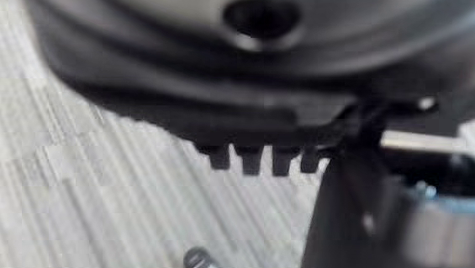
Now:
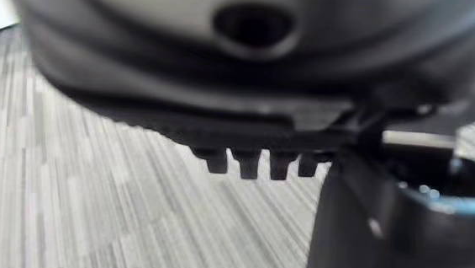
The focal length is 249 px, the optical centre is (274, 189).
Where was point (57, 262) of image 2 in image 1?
out of view
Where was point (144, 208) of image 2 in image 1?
[68, 120]
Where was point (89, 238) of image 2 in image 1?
[10, 146]
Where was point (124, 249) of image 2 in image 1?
[50, 159]
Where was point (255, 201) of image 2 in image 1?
hidden
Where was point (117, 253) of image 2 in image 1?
[43, 163]
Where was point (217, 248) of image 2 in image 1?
[148, 167]
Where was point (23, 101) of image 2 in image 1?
out of view
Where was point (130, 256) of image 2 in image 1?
[58, 167]
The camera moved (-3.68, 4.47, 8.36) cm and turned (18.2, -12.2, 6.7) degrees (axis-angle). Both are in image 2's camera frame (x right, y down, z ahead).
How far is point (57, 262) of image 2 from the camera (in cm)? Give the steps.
In image 1: out of view, so can't triangulate
Depth ~ 52.7 cm
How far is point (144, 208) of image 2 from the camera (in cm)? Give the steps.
In image 1: (68, 120)
Lens distortion: small
Corrected for the turn = (68, 120) rotated by (-18.2, 12.2, -6.7) degrees = (147, 222)
Disparity in y = 222 - 208 = 14 px
Pixels from centre = 222 - 189 = 33 px
Depth = (focal length * move down - pixels from centre * move ahead) / disparity = (249 * 4.47 - 33 * 8.36) / 14 = (1113.03 - 275.88) / 14 = 837.15 / 14 = 59.8 cm
